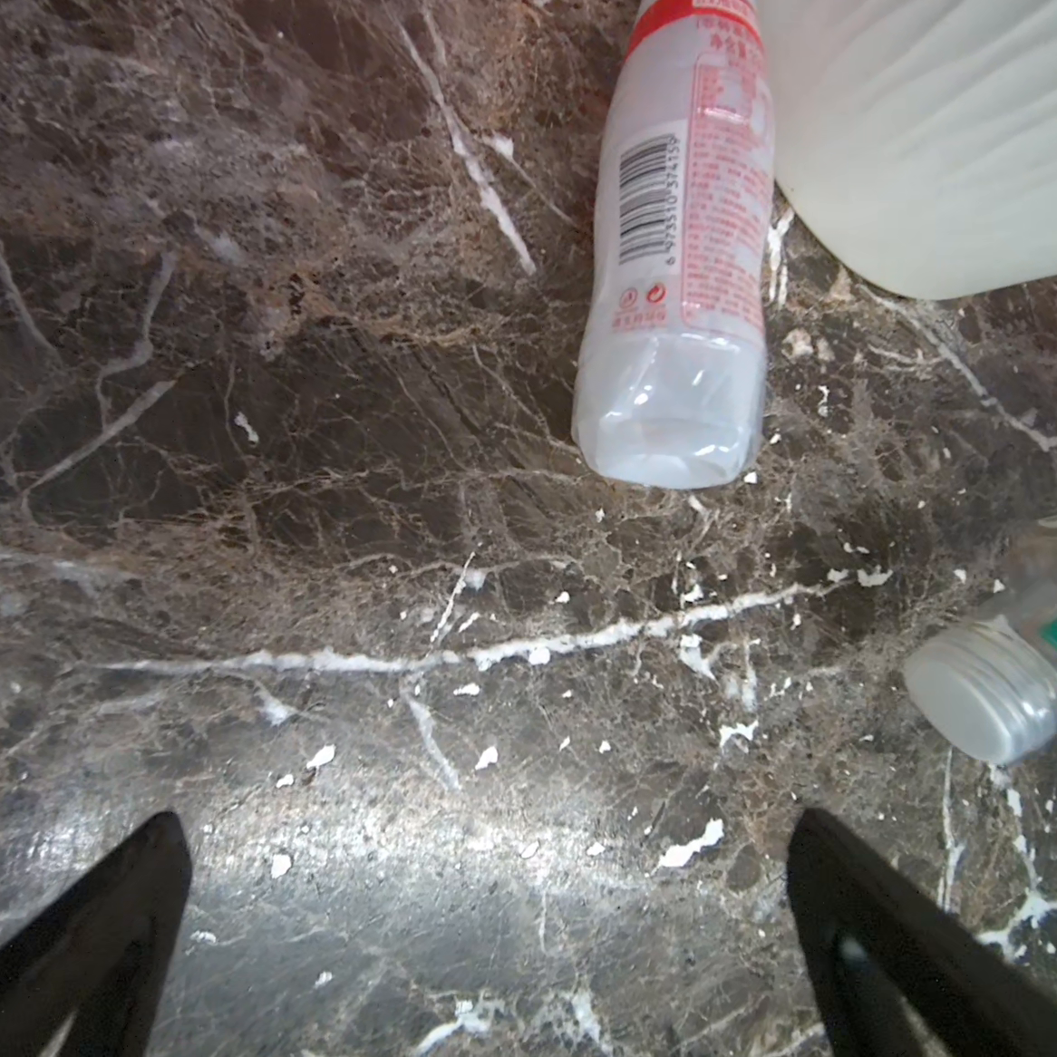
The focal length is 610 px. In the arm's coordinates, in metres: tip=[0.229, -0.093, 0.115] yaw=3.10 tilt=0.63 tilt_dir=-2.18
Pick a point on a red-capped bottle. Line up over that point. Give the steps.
Red-capped bottle: at (676, 252)
Spot straight below the gripper: (363, 686)
Gap right in the picture: about 0.077 m
Gap up in the picture: about 0.119 m
Picture right, in the arm's axes = (cos(yaw), sin(yaw)) = (cos(3.10), sin(3.10)) = (-0.999, 0.042)
Picture up, in the arm's axes = (-sin(yaw), cos(yaw)) = (-0.042, -0.999)
Move = gap right * picture right + gap up * picture up = 0.077 * (-0.999, 0.042) + 0.119 * (-0.042, -0.999) = (-0.082, -0.116) m
Goal = tip + move = (0.229, -0.093) + (-0.082, -0.116) = (0.147, -0.209) m
Length of the move = sqrt((-0.082)^2 + (-0.116)^2) = 0.142 m
Lined up already (within 0.02 m)? 0.142 >= 0.02, so no
